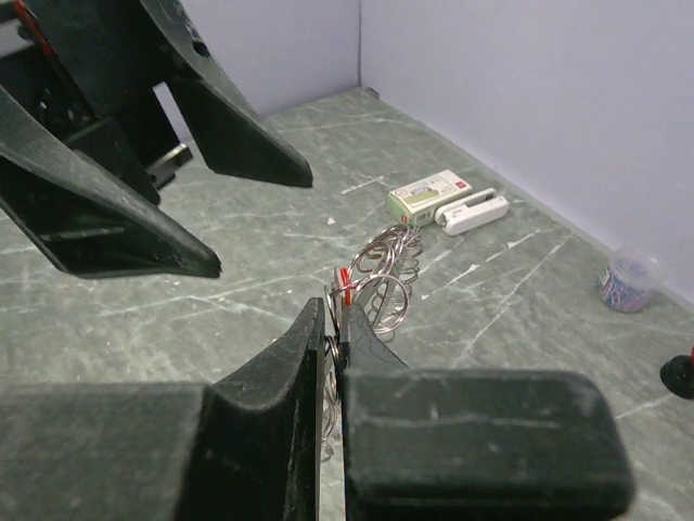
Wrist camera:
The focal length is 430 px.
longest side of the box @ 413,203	0.12 m
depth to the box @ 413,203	0.58 m
